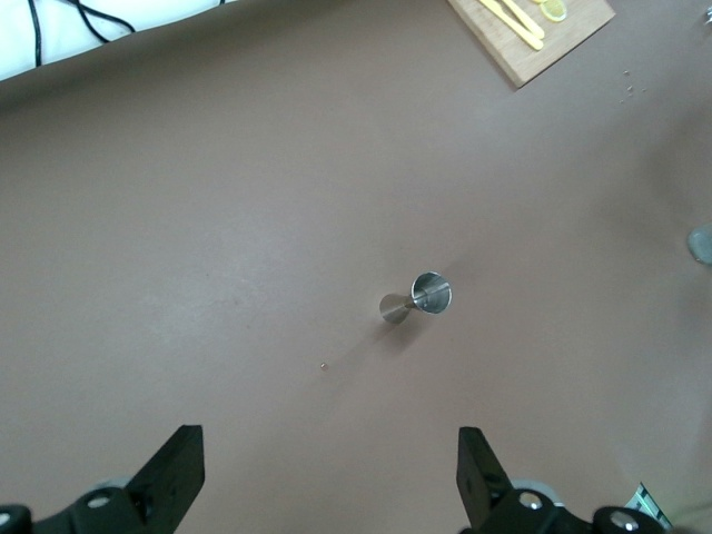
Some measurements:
> Range to pixel (x=70, y=414) (cm)? Roughly is fine.
roughly 45 cm
> Give me the range from the camera to pixel (x=148, y=282). In cm, please. Roughly is fine.
roughly 50 cm
> camera to pixel (x=408, y=411) distance pls
In cm, please. Roughly is fine.
roughly 56 cm
> Nearer to camera: pixel (x=334, y=487), or pixel (x=661, y=456)?
pixel (x=334, y=487)
